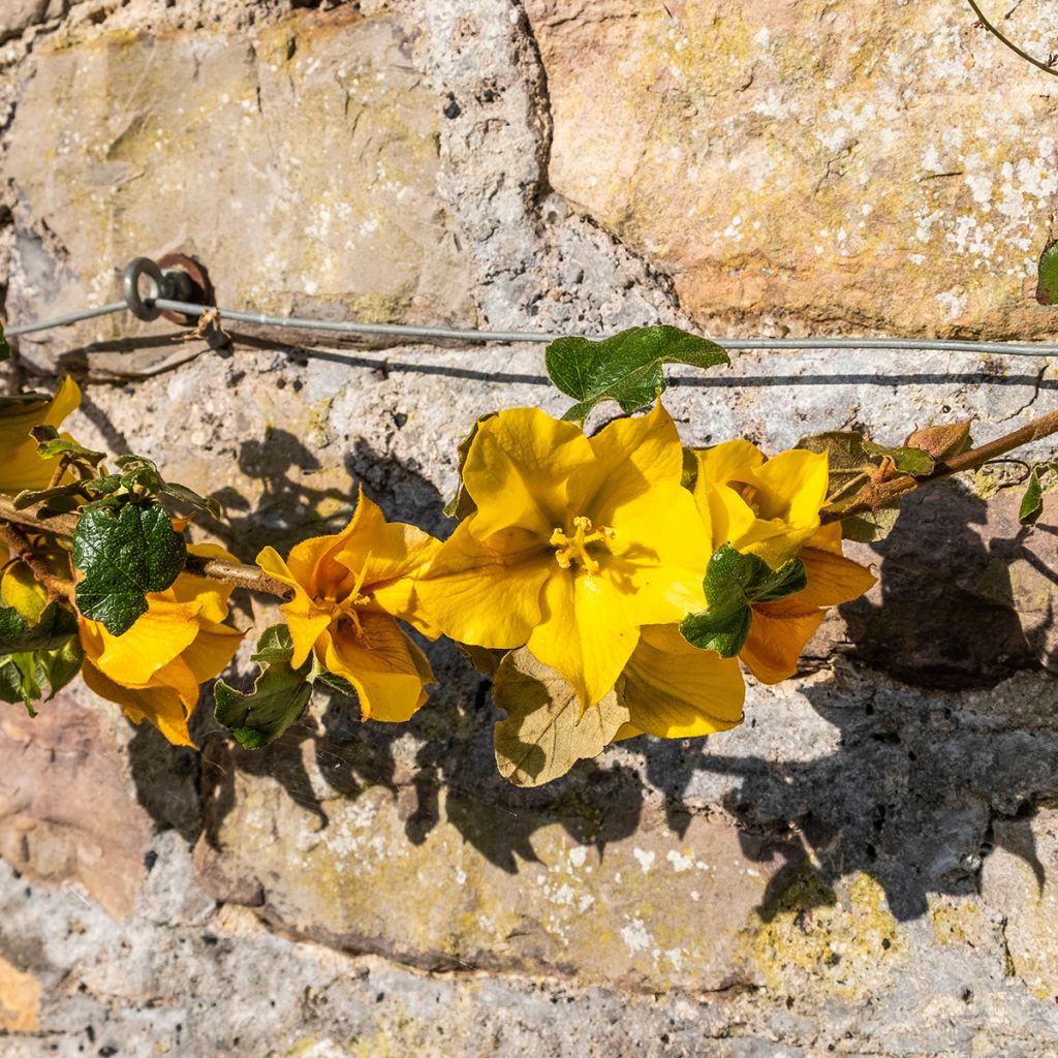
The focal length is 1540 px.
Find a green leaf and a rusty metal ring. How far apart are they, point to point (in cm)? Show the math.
Green leaf: pixel (623, 366), depth: about 33.8 cm
Rusty metal ring: pixel (194, 284), depth: about 43.6 cm
Difference in the image plane: about 12.0 cm
Depth difference = 43.6 - 33.8 = 9.8 cm
Distance = sqrt(difference in the image plane^2 + depth difference^2) = sqrt(12.0^2 + 9.8^2) = 15.5 cm
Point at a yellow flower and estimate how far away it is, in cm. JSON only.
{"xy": [570, 543], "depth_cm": 32.6}
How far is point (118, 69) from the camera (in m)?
0.438
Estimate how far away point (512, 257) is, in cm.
41.1
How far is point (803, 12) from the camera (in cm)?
37.6
